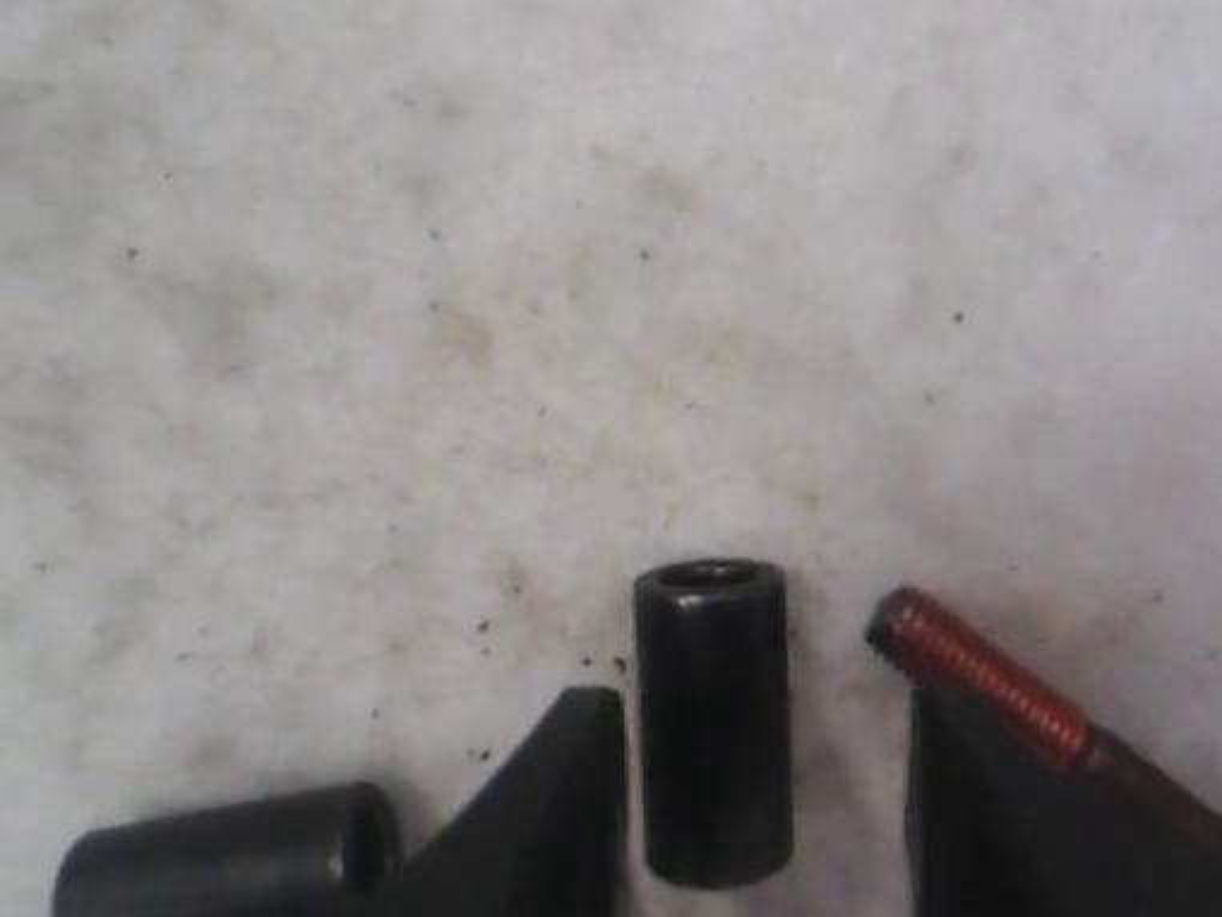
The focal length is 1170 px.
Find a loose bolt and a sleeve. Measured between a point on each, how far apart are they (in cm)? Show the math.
Loose bolt: pixel (1117, 771), depth ≈ 13.9 cm
Sleeve: pixel (714, 721), depth ≈ 13.2 cm
Difference in the image plane ≈ 4.8 cm
Depth difference = 13.9 − 13.2 = 0.7 cm
Distance = √(difference in the image plane² + depth difference²) = √(4.8² + 0.7²) = 4.9 cm
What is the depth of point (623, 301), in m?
0.141
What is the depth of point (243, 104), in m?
0.137
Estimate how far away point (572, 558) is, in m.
0.145
